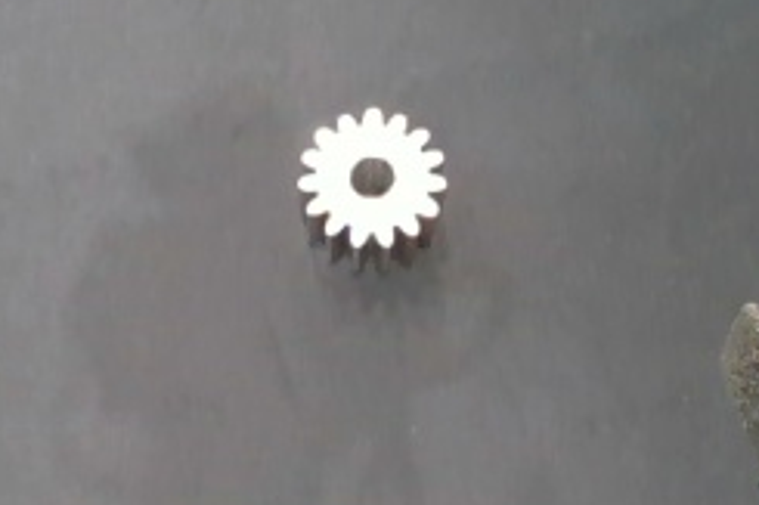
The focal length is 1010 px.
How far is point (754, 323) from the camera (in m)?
0.12
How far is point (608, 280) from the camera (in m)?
0.37
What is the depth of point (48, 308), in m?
0.38
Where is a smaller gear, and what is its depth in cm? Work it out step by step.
Location: (373, 187)
Edge pixels: (356, 254), (386, 118)
Apparent size = sqrt((386 - 356)^2 + (254 - 118)^2) = 139 px
Physical size: about 5.0 cm
Depth = focal length * physical size / apparent size = 1010 * 5.0 / 139 = 36.3 cm
